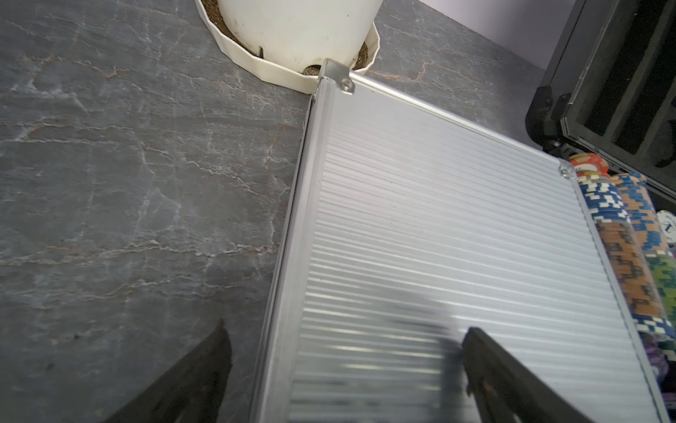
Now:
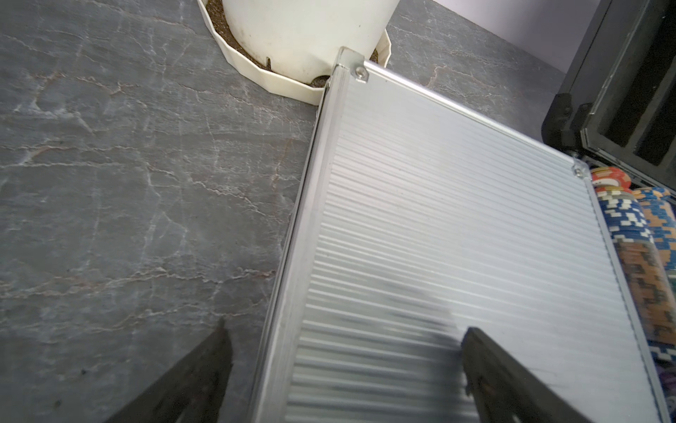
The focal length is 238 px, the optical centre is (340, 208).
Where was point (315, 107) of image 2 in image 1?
[306, 96]
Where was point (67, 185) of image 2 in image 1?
[62, 160]
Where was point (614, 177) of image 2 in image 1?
[592, 162]
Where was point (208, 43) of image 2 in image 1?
[203, 33]
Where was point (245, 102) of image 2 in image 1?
[239, 88]
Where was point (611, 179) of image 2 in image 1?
[590, 164]
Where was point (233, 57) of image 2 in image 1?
[226, 46]
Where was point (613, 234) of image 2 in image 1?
[593, 216]
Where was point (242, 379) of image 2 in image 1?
[233, 347]
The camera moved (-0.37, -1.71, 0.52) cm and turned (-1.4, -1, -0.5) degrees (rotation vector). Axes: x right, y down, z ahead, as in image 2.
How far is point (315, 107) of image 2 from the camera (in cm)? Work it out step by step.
Same point in image 1: (306, 96)
Lens distortion: small, but non-square pixels can throw off triangulation
Depth by eye: about 19.8 cm
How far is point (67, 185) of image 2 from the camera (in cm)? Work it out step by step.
Same point in image 1: (62, 160)
Lens distortion: small
With the camera's turn undone = (62, 160) rotated by (1.4, 1, 0.5) degrees = (71, 153)
Disparity in y = 153 - 185 = -32 px
Pixels from centre = 153 - 208 = -55 px
Depth = (focal length * move down - pixels from centre * move ahead) / disparity = (238 * (-1.71) - (-55) * 0.52) / (-32) = (-406.98 - (-28.6)) / (-32) = -378.38 / (-32) = 11.8 cm
